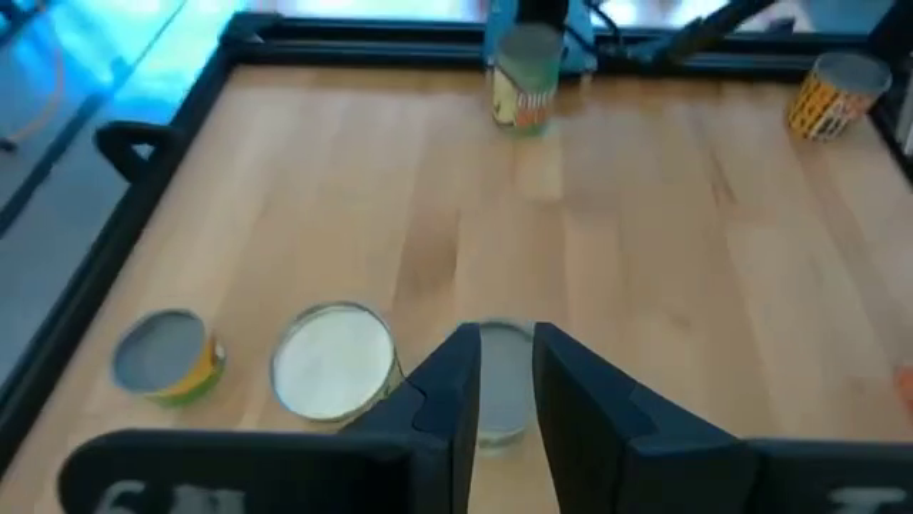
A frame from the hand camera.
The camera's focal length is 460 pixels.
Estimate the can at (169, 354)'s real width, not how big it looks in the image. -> 7.1 cm
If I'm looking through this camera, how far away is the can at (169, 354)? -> 32.2 cm
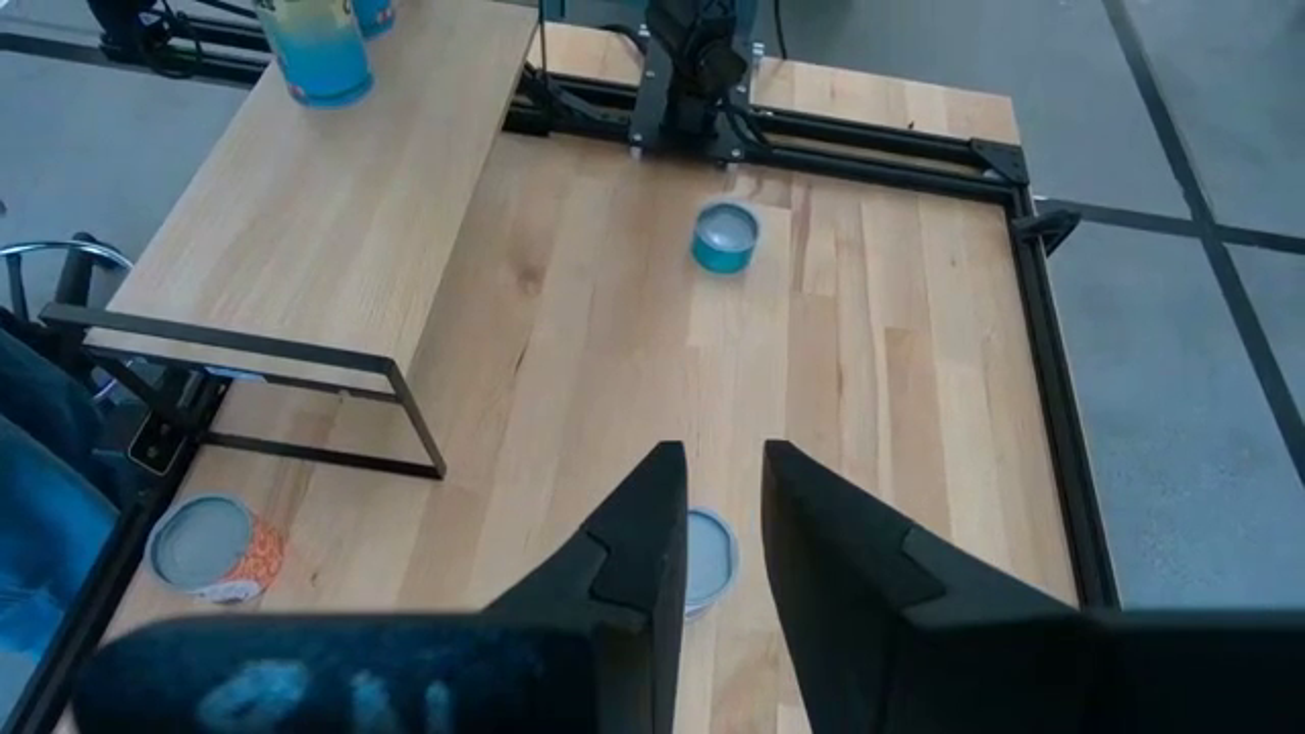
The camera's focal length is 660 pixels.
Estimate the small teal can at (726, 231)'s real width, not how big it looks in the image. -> 6.2 cm
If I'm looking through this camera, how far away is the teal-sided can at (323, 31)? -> 46.7 cm
